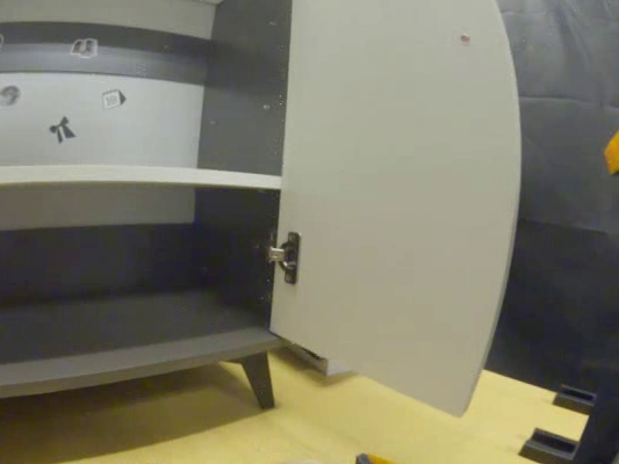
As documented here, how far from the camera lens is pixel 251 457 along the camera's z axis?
13.37 inches

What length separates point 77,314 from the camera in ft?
1.320

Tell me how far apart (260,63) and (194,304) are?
0.417 meters

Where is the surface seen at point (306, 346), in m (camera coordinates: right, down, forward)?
(-0.001, 0.142, 0.390)

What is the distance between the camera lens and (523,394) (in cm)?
51.0

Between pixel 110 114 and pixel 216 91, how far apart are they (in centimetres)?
18.5

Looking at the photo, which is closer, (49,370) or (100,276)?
(49,370)

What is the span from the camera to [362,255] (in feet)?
1.134

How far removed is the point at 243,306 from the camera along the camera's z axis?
494mm

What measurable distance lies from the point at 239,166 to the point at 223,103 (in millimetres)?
145

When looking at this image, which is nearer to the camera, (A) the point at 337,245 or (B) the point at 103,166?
(B) the point at 103,166

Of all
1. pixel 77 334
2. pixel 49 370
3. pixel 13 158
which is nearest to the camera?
pixel 49 370

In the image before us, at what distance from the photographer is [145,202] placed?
1.852ft

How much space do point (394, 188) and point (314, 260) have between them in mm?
125

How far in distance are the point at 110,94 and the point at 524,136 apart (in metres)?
0.935

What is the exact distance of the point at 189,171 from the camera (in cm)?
33.2

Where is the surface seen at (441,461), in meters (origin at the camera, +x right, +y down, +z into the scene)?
(0.177, 0.302, 0.350)

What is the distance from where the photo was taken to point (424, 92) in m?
0.295

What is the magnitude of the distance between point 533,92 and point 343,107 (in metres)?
0.775

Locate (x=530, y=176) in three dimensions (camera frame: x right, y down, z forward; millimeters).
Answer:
(569, -178, 827)

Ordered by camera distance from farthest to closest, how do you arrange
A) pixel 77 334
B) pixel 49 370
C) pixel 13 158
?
pixel 13 158
pixel 77 334
pixel 49 370

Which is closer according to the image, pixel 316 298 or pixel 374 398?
pixel 316 298

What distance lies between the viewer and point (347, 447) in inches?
14.83
